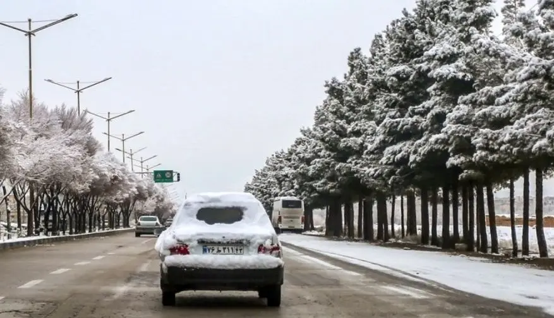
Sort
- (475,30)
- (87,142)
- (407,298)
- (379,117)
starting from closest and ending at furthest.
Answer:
(407,298) → (475,30) → (379,117) → (87,142)

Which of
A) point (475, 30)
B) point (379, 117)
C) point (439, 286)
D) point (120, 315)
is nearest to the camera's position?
point (120, 315)

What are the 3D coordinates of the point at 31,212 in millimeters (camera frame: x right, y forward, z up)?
(-15062, 56219, -3253)

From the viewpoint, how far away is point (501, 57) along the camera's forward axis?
2583cm

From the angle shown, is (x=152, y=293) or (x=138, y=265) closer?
(x=152, y=293)

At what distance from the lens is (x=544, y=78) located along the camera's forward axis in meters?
21.0

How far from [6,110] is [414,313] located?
30557 millimetres

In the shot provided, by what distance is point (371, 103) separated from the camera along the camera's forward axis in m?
52.8

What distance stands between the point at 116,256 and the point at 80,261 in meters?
3.22

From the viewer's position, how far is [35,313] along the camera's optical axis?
12156 millimetres

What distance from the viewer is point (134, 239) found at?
56469 mm

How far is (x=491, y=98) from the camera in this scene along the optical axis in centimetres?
3122

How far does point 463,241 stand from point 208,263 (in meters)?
33.9

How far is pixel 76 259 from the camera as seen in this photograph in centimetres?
2867

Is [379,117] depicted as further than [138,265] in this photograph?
Yes

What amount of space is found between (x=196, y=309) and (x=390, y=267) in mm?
11560

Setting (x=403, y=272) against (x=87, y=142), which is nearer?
(x=403, y=272)

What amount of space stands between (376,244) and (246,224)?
3440 centimetres

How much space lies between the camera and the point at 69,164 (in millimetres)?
57625

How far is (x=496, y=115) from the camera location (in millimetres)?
28719

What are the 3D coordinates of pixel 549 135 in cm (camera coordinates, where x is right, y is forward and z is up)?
(675, 2275, 58)

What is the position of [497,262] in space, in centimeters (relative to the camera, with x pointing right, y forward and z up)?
(681, 2833, -318)

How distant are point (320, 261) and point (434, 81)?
571 inches
